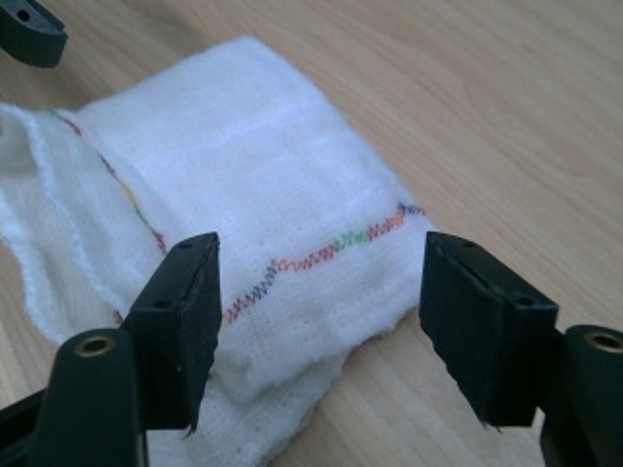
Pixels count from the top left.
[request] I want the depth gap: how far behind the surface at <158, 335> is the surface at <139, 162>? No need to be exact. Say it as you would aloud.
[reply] Three inches
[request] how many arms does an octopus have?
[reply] eight arms
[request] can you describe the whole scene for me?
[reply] a white cloth with zigzag stitching in several colours lies folded on a light wood-grain surface. two black gripper fingers reach in from the bottom of the view, one on each side. another dark piece pokes in at the top left corner.
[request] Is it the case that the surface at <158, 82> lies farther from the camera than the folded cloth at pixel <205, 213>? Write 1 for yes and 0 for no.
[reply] 1
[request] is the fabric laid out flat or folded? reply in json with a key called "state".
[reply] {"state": "folded"}
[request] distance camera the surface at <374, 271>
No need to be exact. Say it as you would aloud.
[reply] Six inches
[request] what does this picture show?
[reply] it shows a white cloth with colourful stitching on a wooden-looking surface, seen between two black gripper fingers.
